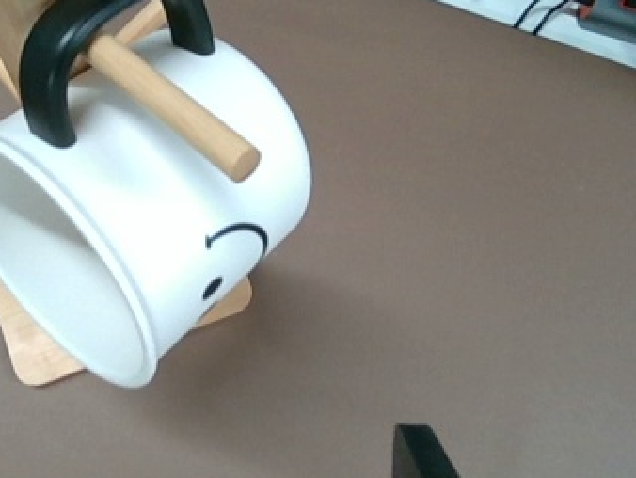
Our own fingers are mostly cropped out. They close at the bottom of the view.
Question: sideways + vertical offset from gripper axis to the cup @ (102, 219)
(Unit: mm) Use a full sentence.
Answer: The in-plane displacement from the gripper axis to the cup @ (102, 219) amounts to 22 mm left and 51 mm up.

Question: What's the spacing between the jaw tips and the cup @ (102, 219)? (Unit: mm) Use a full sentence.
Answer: The straight-line distance between the gripper tips and the cup @ (102, 219) is 65 mm.

